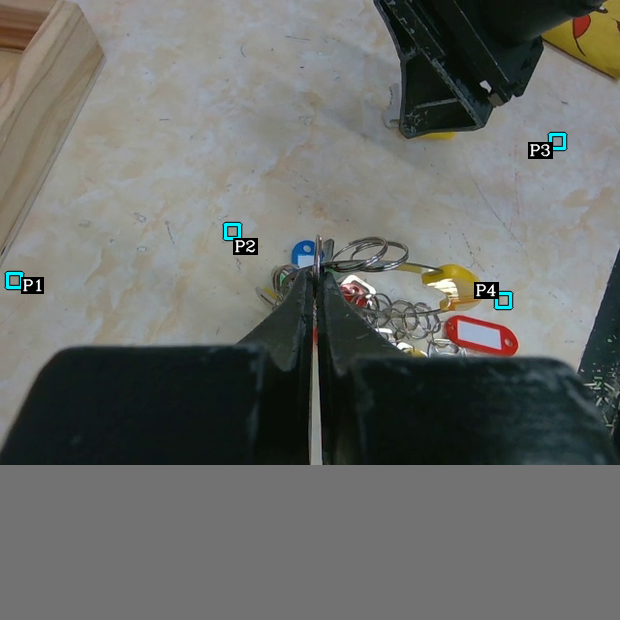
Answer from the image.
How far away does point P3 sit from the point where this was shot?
Around 33.3 cm
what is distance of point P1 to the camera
Around 24.8 cm
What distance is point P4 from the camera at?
Around 26.8 cm
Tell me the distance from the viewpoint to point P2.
Around 27.5 cm
